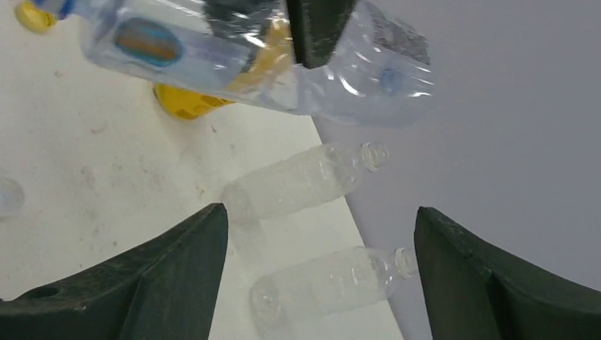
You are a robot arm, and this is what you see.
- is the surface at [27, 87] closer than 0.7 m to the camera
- yes
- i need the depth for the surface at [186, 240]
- 0.107 m
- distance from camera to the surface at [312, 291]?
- 0.483 m
